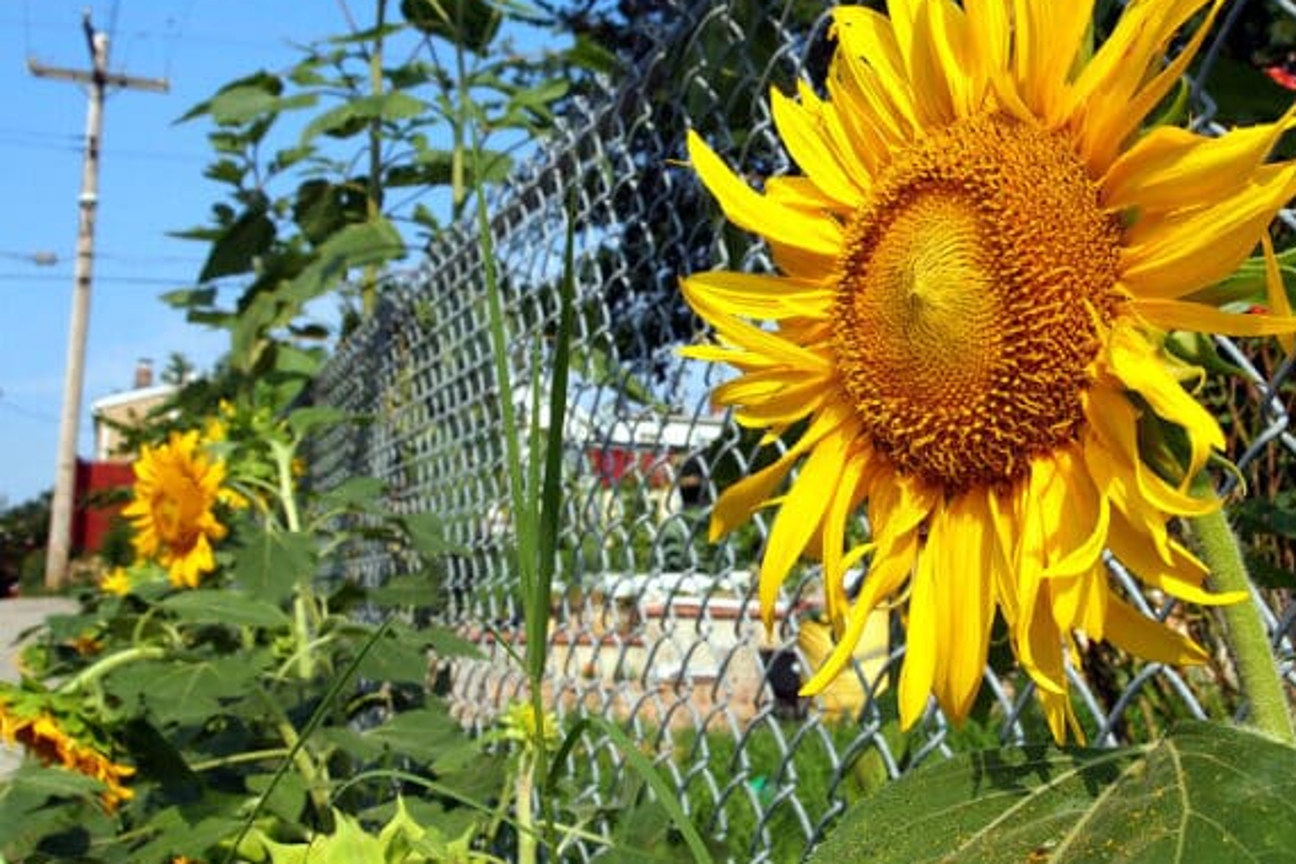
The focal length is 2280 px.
Question: Hey, how wide's the sunflower center disc at (974, 301), in cm? Return JSON.
Answer: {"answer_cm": 9.7}

Question: Please tell me the depth of the sunflower center disc at (974, 301) as seen from the camera. Report lengths in cm. Return JSON.
Answer: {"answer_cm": 59.9}

